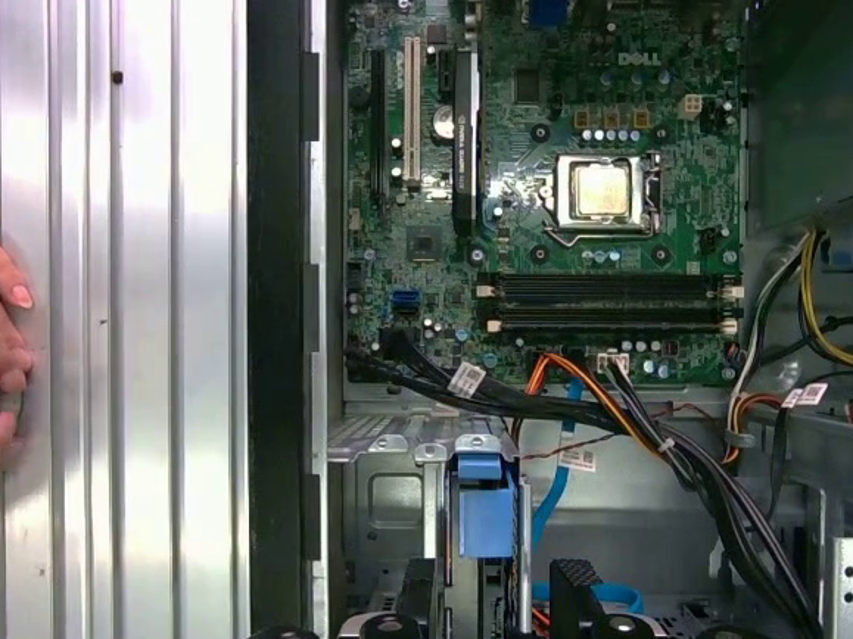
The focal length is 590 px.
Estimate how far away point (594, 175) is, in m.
0.360
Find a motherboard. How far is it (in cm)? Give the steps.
Location: (544, 202)
Opposite edges: (348, 190), (740, 193)
Span in the image = sqrt((740 - 348)^2 + (193 - 190)^2) = 392 px
True span ≈ 24.6 cm
Depth = focal length * true span / span in the image = 590 * 24.6 / 392 = 37.0 cm
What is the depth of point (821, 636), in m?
0.234
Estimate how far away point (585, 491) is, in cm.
38.8
